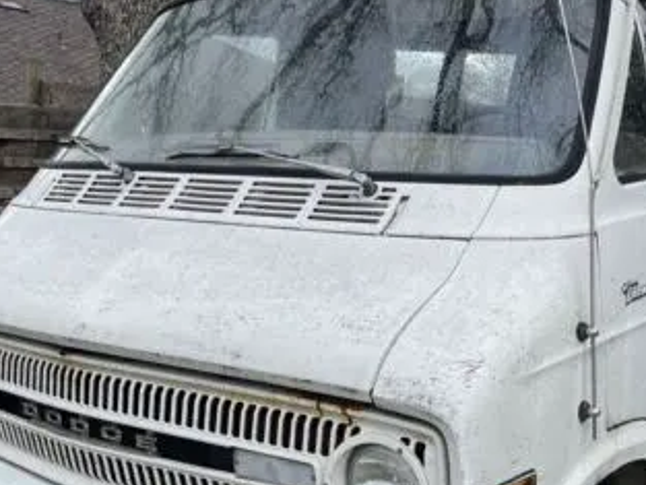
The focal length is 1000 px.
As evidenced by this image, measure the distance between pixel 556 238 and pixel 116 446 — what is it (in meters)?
1.19

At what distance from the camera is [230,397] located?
2261mm

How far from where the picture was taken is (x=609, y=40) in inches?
110

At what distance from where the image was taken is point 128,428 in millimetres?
2443

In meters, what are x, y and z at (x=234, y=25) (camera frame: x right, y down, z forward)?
(-0.30, -0.74, 3.57)

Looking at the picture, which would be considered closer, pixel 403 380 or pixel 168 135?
pixel 403 380

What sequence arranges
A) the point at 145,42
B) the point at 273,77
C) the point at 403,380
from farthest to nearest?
the point at 145,42 > the point at 273,77 > the point at 403,380

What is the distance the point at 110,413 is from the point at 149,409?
13 cm

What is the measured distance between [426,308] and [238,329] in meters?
0.43

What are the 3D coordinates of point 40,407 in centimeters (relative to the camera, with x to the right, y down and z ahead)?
(-73, 43, 266)

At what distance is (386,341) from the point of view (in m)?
2.12

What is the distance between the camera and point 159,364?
2.36m

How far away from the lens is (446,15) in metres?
3.03

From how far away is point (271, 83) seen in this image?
10.6 feet

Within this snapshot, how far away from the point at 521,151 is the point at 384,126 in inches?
16.6

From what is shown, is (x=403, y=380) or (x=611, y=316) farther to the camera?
(x=611, y=316)

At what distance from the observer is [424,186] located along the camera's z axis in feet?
8.62

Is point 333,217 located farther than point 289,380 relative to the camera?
Yes

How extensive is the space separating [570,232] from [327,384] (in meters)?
0.79

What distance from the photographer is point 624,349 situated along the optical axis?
2.58 meters

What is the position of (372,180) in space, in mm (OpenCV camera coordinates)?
(133, -163, 2678)

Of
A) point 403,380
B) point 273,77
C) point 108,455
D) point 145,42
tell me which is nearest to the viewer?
point 403,380

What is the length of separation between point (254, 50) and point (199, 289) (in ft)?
3.82
